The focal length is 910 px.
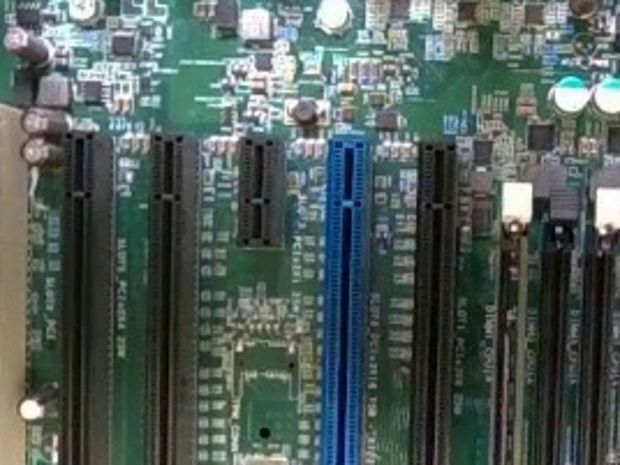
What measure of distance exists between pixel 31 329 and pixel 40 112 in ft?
0.169

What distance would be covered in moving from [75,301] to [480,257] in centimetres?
9.4

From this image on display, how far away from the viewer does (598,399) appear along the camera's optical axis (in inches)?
8.08

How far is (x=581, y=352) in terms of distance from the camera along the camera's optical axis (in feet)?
0.678

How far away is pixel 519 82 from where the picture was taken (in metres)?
0.213

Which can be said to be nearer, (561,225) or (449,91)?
(561,225)

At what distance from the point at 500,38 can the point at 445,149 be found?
32mm

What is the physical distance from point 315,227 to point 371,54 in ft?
0.141

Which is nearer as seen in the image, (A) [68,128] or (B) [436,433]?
(B) [436,433]

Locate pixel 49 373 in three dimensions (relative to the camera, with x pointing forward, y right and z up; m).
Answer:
(0.229, -0.061, -0.034)

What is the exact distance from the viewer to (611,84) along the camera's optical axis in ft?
0.659

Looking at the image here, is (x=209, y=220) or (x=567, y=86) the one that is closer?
(x=567, y=86)

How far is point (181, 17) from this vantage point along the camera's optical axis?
0.744 feet

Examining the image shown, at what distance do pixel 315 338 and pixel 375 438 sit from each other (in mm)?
28

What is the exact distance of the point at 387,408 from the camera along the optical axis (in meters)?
0.216

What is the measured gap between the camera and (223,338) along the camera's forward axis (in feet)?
0.733

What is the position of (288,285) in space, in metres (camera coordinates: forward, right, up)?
(0.221, -0.005, -0.013)

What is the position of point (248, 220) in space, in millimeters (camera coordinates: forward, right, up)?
(213, -13, 2)

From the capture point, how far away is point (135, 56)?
228 millimetres

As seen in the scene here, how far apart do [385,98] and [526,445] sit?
0.089 metres

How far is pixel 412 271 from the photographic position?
0.707 feet
